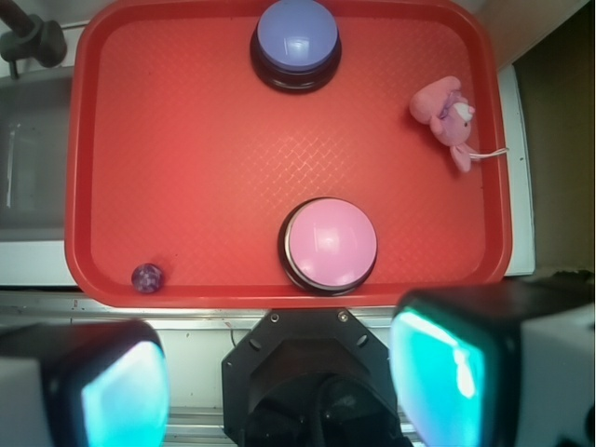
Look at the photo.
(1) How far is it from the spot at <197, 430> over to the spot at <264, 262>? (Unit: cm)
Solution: 16.7 centimetres
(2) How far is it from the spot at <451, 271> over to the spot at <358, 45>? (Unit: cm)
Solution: 23.8 centimetres
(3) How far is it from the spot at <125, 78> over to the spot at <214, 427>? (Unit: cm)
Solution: 33.8 centimetres
